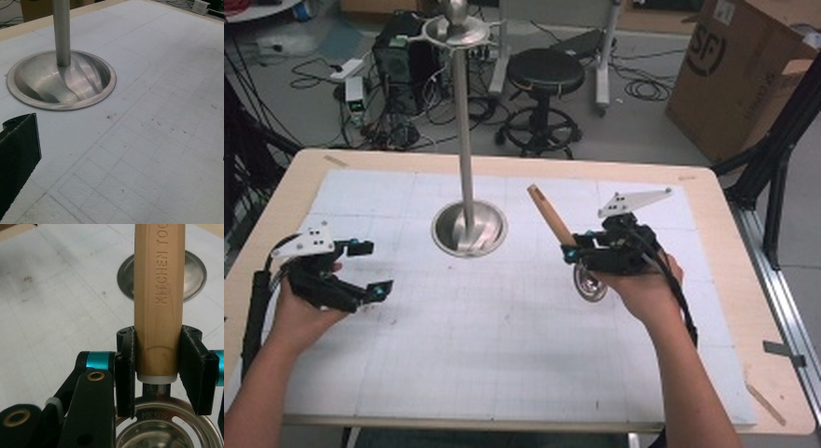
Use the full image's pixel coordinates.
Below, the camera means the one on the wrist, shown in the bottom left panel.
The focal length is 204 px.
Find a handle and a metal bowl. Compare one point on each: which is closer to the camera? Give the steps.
Handle: at (158, 293), depth ~ 9.2 cm
Metal bowl: at (193, 275), depth ~ 31.9 cm
Compare the depths: 9.2 < 31.9
Closer to the camera: handle
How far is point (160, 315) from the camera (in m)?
0.094
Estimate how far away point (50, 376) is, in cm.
25.5
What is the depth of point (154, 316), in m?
0.094
